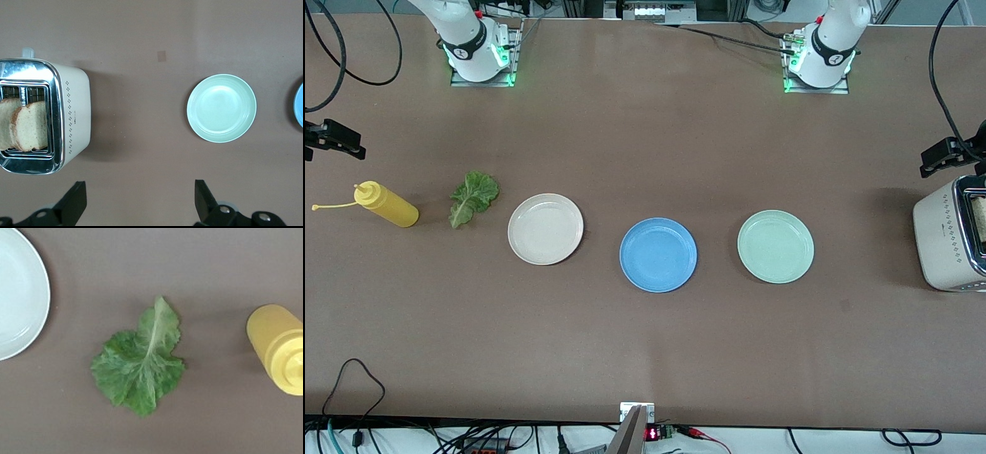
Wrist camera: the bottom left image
Prompt: Could you tell me whether the green lettuce leaf near (140, 360) would fit into a gap 7 centimeters wide? Return a boolean.
Response: False

